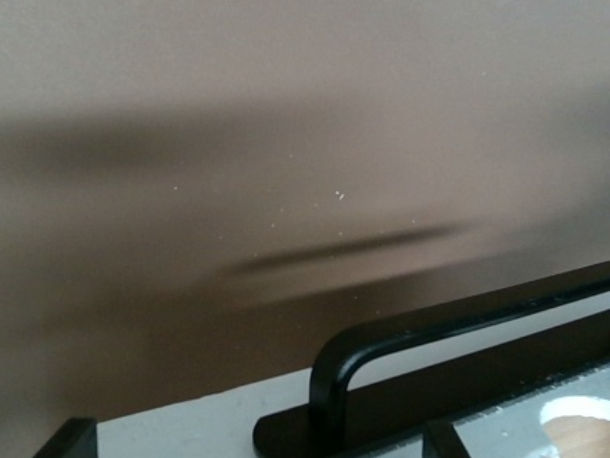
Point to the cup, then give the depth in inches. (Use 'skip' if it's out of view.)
skip

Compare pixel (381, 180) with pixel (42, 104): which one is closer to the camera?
pixel (42, 104)

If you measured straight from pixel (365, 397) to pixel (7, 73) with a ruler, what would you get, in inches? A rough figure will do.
about 8 inches

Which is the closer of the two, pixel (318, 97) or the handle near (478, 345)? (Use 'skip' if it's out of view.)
the handle near (478, 345)

